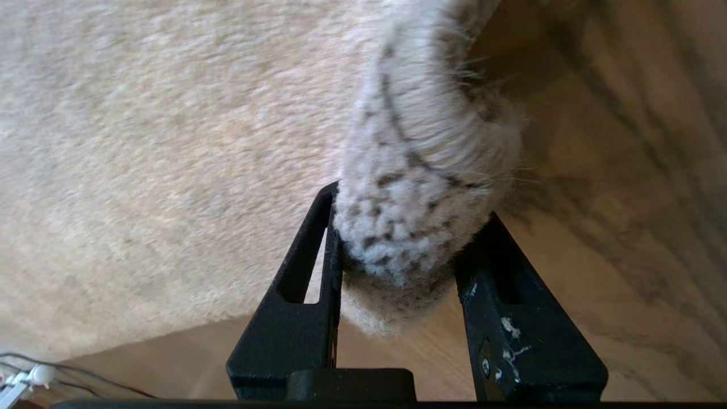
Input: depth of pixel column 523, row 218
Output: 17.2 centimeters
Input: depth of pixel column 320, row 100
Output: 14.6 centimeters
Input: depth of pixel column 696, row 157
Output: 13.0 centimeters
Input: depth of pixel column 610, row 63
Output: 11.7 centimeters
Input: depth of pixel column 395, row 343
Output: 30.2 centimeters
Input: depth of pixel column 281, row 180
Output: 18.6 centimeters
